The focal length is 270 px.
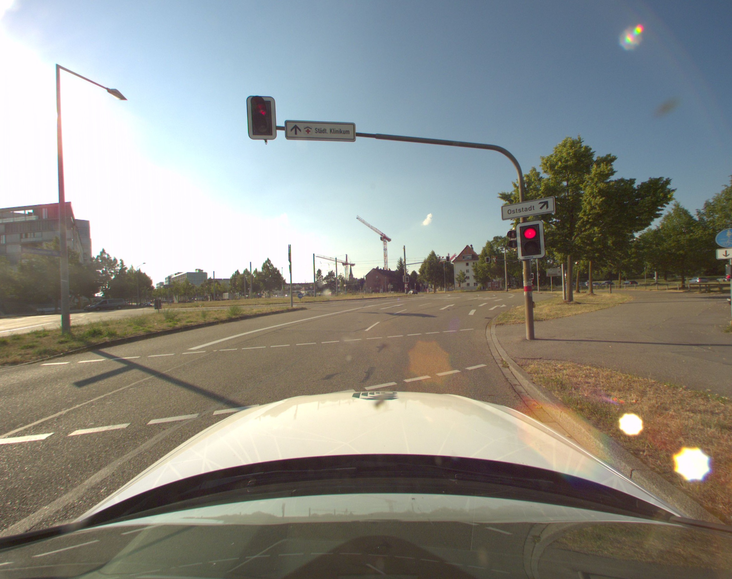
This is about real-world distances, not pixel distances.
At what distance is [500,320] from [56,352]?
13.9 metres

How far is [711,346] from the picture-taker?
5.58 meters

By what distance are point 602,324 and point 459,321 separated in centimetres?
479

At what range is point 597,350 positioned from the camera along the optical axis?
5.90 metres

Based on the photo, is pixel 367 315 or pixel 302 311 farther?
pixel 302 311

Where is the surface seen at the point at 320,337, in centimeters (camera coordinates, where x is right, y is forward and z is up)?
(-163, 872, -158)

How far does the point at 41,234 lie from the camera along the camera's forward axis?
77.1 m

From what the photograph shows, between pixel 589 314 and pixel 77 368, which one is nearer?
pixel 77 368

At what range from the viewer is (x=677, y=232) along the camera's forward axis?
27487 mm

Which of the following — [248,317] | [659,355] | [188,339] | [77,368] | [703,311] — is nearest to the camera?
[659,355]

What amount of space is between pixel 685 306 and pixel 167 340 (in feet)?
68.6

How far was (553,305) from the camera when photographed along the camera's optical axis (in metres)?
16.5

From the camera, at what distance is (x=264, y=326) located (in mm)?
11900

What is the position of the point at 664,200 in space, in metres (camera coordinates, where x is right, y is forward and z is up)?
(13.33, 12.44, 3.92)

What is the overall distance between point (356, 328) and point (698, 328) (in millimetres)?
10076

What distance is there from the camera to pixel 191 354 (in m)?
6.78

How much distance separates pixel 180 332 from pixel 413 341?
9196mm

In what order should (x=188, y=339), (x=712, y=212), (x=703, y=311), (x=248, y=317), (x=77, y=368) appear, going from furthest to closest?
(x=712, y=212), (x=248, y=317), (x=703, y=311), (x=188, y=339), (x=77, y=368)

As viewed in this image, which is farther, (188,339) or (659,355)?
(188,339)

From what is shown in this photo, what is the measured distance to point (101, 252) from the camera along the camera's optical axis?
187ft

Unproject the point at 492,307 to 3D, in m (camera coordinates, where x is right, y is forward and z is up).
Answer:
(8.00, 18.07, -1.29)

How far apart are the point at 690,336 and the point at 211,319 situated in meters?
16.9

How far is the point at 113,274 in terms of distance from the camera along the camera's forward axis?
5722cm
